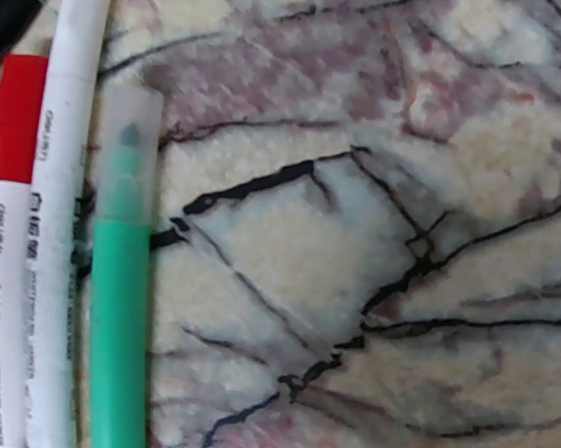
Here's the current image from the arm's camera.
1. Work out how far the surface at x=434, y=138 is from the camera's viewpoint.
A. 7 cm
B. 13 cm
B.
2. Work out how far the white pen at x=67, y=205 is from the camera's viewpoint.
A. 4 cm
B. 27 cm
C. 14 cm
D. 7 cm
C.
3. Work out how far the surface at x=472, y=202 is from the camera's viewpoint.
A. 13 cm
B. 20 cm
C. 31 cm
A.
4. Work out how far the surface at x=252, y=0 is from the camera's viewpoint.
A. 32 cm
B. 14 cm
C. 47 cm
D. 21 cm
B.
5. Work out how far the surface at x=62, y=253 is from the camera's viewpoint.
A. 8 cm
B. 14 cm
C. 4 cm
B.
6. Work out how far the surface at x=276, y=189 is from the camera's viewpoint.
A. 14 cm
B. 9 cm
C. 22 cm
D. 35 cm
A.
